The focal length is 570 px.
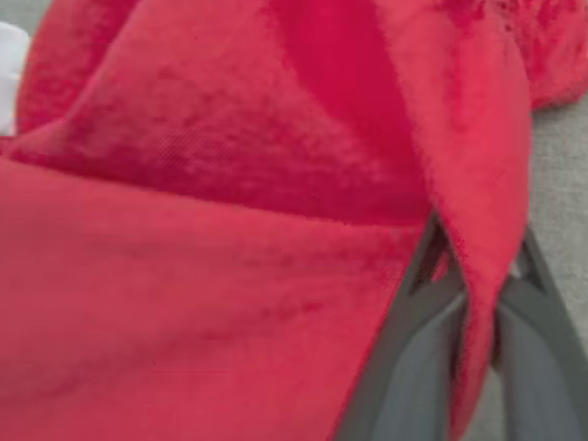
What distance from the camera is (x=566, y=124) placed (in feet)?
0.487

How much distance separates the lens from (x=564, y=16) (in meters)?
0.137

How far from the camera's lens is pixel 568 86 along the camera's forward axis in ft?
0.477

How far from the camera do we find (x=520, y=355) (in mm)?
68

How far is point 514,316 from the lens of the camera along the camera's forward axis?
7.3 cm
